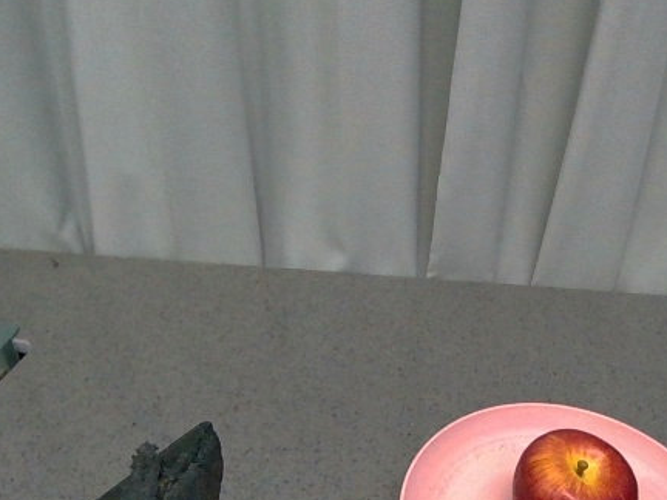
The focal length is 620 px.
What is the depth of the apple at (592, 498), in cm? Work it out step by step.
Physical size ≈ 7.6 cm
Opposite edges: (513, 498), (636, 498)
Apparent size = 636 − 513 = 123 px
Depth = focal length × physical size ÷ apparent size = 620 × 7.6 ÷ 123 = 38.3 cm
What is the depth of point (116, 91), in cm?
63.9
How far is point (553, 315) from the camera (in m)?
0.691
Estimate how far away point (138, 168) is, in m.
0.687
